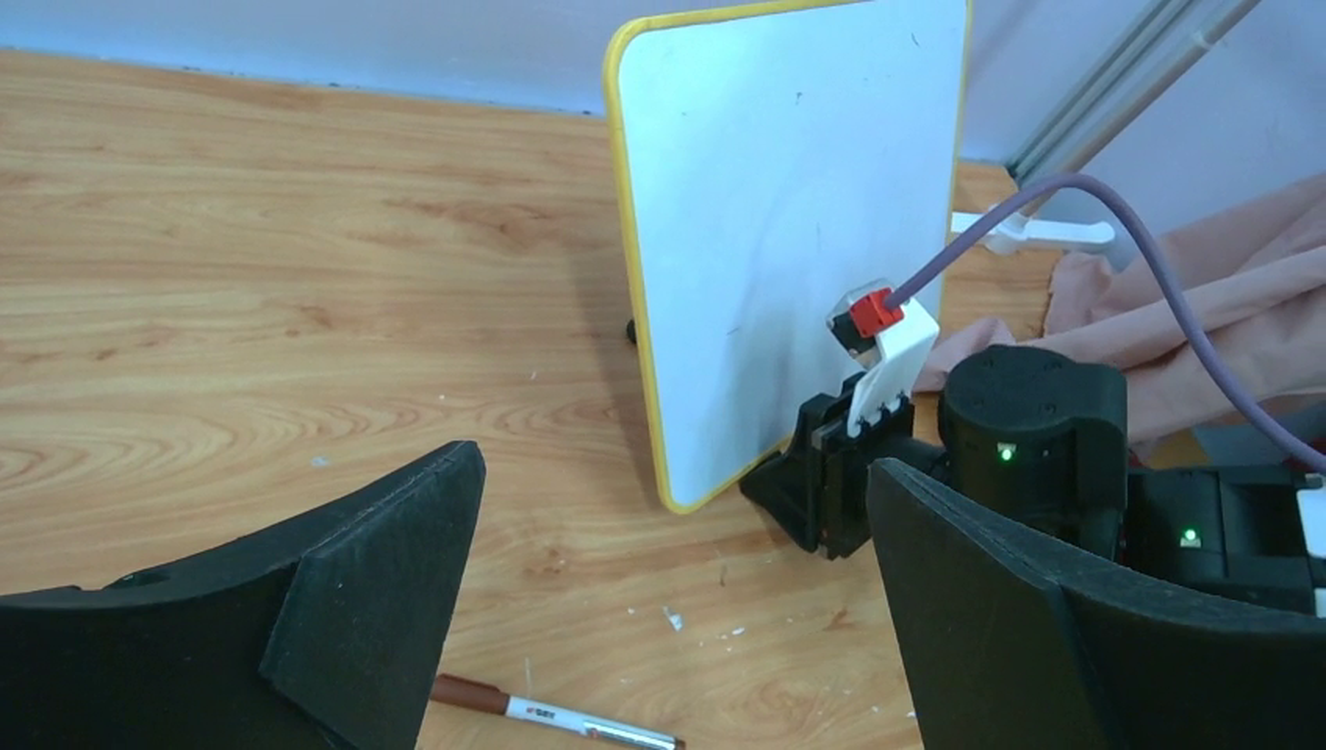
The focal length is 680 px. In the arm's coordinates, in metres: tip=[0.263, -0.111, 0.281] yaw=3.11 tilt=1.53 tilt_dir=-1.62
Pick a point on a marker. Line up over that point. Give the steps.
Marker: pixel (457, 691)
Going straight down, the gripper lands at: (517, 707)
Error right in the image ≈ -0.032 m
Error up in the image ≈ 0.005 m
Image right, in the arm's axes = (cos(yaw), sin(yaw)) = (cos(3.11), sin(3.11)) = (-1.000, 0.032)
Image up, in the arm's axes = (-sin(yaw), cos(yaw)) = (-0.032, -1.000)
Move = error right × image right + error up × image up = -0.032 × (-1.000, 0.032) + 0.005 × (-0.032, -1.000) = (0.032, -0.006) m
New position = tip + move = (0.263, -0.111) + (0.032, -0.006) = (0.295, -0.117) m
Distance to move = √(0.032² + (-0.006)²) = 0.033 m
Lined up already (within 0.02 m)? 0.033 ≥ 0.02, so no
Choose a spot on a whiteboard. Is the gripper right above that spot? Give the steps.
Whiteboard: pixel (785, 102)
Going straight down, the gripper lands at: (517, 707)
Error right in the image ≈ 0.073 m
Error up in the image ≈ 0.266 m
Image right, in the arm's axes = (cos(yaw), sin(yaw)) = (cos(3.11), sin(3.11)) = (-1.000, 0.032)
Image up, in the arm's axes = (-sin(yaw), cos(yaw)) = (-0.032, -1.000)
Move = error right × image right + error up × image up = 0.073 × (-1.000, 0.032) + 0.266 × (-0.032, -1.000) = (-0.082, -0.264) m
New position = tip + move = (0.263, -0.111) + (-0.082, -0.264) = (0.181, -0.375) m
Distance to move = √((-0.082)² + (-0.264)²) = 0.276 m
Lined up (within 0.02 m)? 0.276 ≥ 0.02, so no
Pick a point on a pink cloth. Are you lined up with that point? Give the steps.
Pink cloth: pixel (1268, 339)
Going straight down, the gripper lands at: (517, 707)
Error right in the image ≈ 0.371 m
Error up in the image ≈ 0.184 m
Image right, in the arm's axes = (cos(yaw), sin(yaw)) = (cos(3.11), sin(3.11)) = (-1.000, 0.032)
Image up, in the arm's axes = (-sin(yaw), cos(yaw)) = (-0.032, -1.000)
Move = error right × image right + error up × image up = 0.371 × (-1.000, 0.032) + 0.184 × (-0.032, -1.000) = (-0.377, -0.172) m
New position = tip + move = (0.263, -0.111) + (-0.377, -0.172) = (-0.114, -0.283) m
Distance to move = √((-0.377)² + (-0.172)²) = 0.414 m
Lined up (within 0.02 m)? 0.414 ≥ 0.02, so no
